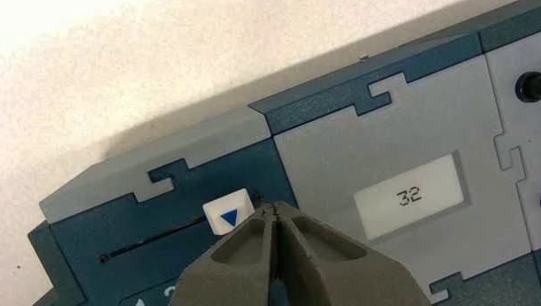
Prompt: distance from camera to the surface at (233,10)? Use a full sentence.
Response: The surface at (233,10) has a depth from the camera of 9 inches.

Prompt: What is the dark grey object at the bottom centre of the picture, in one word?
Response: Gripper

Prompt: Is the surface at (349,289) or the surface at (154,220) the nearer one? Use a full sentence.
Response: From the camera's viewpoint, the closer of the surface at (349,289) and the surface at (154,220) is the surface at (349,289).

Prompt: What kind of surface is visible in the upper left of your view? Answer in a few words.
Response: A plain, pale beige surface

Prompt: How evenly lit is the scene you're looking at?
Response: It is unevenly lit, with the upper left corner much brighter than the rest.

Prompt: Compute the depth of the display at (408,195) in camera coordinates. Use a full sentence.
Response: The camera depth at the display at (408,195) is 7 inches.

